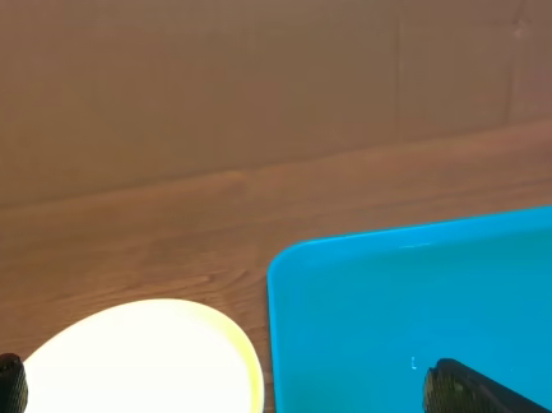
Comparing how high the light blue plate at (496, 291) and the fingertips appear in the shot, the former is higher.
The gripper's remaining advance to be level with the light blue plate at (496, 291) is 191mm.
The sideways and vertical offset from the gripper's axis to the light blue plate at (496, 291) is 206mm right and 107mm down.
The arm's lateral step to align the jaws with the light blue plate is 206mm right.
